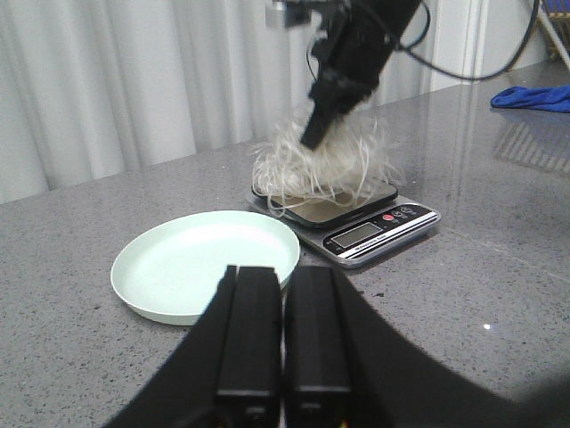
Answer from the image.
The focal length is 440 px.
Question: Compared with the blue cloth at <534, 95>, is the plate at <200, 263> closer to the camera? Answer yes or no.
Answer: Yes

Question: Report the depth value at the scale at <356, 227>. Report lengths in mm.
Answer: 460 mm or so.

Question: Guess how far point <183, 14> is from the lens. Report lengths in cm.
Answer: I'd estimate 74.5 cm.

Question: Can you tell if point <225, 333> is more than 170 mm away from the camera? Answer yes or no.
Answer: No

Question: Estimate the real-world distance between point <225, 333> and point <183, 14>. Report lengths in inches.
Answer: approx 29.8 in

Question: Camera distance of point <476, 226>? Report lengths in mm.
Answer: It's 494 mm away.

